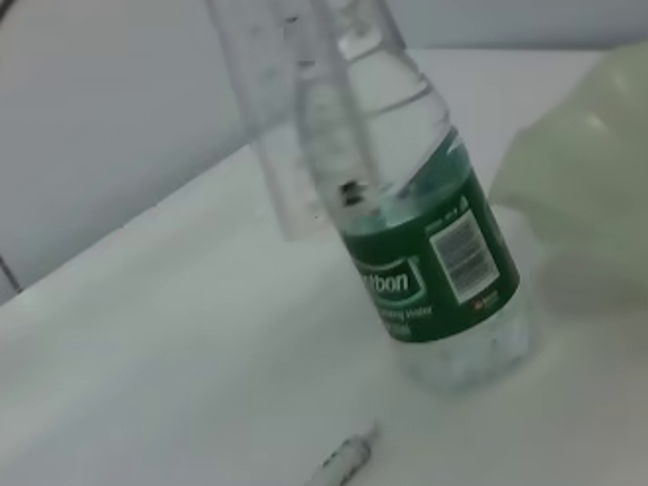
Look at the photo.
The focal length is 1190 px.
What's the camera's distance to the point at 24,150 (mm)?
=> It's about 871 millimeters away.
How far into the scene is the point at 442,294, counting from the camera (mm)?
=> 464 millimeters.
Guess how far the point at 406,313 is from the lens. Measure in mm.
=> 473 millimeters from the camera.
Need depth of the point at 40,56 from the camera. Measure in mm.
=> Close to 859 millimeters.
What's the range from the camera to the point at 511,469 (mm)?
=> It's 429 millimeters away.
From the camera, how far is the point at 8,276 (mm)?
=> The point at 8,276 sits about 889 millimeters away.
